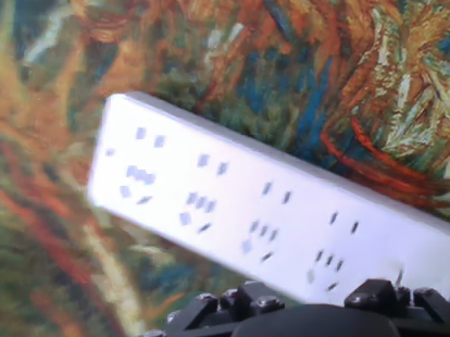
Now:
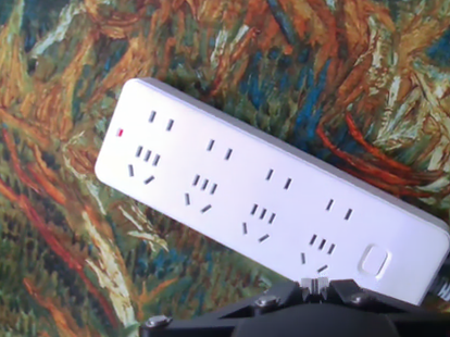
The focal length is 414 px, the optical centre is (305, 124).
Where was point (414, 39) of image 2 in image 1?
[425, 32]
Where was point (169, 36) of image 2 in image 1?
[159, 38]
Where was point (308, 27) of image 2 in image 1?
[306, 23]
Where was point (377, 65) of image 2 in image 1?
[384, 63]
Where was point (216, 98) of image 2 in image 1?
[213, 104]
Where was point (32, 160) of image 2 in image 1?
[32, 172]
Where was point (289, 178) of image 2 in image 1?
[289, 192]
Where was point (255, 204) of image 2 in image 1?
[255, 222]
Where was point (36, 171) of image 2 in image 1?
[36, 183]
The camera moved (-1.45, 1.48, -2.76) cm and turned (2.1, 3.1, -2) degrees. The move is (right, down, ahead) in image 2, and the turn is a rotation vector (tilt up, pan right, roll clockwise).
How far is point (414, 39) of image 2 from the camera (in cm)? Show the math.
Same point in image 1: (425, 32)
Lens distortion: small
Corrected for the turn = (425, 32) rotated by (-2.1, -3.1, 2) degrees = (403, 53)
Disparity in y = 53 - 39 = 14 px
Pixels from centre = 53 - 124 = -71 px
Depth = (focal length * move down - pixels from centre * move ahead) / disparity = (414 * 1.48 - (-71) * (-2.76)) / 14 = (612.72 - 195.96) / 14 = 416.76 / 14 = 29.8 cm
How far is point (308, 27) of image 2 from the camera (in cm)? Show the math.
Same point in image 1: (306, 23)
Lens distortion: small
Corrected for the turn = (306, 23) rotated by (-2.1, -3.1, 2) degrees = (287, 39)
Disparity in x = 287 - 308 = -21 px
Pixels from centre = 287 - 305 = -18 px
Depth = (focal length * move right - pixels from centre * move ahead) / disparity = (414 * (-1.45) - (-18) * (-2.76)) / (-21) = (-600.3 - 49.68) / (-21) = -649.98 / (-21) = 31.0 cm
